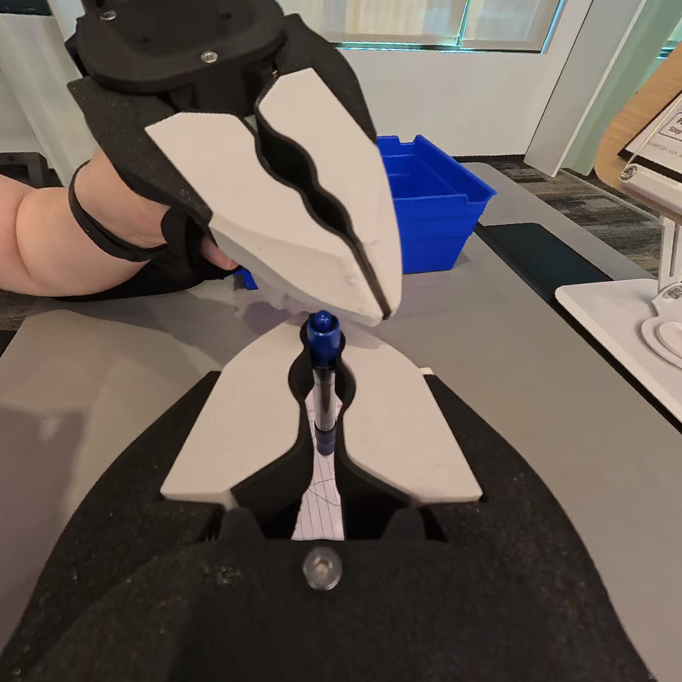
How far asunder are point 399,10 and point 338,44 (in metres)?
0.448

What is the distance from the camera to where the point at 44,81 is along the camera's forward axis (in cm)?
179.3

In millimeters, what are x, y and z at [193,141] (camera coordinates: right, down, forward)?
(-46, -62, 98)

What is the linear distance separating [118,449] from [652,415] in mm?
440

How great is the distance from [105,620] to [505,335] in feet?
1.218

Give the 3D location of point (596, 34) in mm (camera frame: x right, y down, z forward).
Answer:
(1816, -2188, 2423)

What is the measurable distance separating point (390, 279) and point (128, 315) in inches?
13.30

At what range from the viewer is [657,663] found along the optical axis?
177 mm

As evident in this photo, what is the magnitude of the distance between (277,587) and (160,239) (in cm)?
21.6

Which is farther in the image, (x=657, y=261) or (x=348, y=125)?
(x=657, y=261)

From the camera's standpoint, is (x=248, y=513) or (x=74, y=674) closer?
(x=74, y=674)

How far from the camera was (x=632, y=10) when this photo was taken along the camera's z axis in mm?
2210

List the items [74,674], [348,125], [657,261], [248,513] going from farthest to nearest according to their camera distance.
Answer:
[657,261] → [348,125] → [248,513] → [74,674]

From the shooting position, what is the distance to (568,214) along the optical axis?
2371 mm

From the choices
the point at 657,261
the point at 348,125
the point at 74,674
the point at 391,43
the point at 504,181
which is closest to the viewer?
the point at 74,674

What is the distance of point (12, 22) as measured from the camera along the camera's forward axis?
1.596 meters

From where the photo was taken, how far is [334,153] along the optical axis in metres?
0.102

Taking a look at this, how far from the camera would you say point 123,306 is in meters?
0.341

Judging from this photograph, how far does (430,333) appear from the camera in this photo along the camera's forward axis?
0.342 m

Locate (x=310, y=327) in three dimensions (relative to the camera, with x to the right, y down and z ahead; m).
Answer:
(-0.010, -0.004, 0.104)

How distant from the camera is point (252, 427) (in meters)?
0.075

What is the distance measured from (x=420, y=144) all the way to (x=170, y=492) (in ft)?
1.776

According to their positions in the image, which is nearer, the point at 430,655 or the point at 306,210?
the point at 430,655
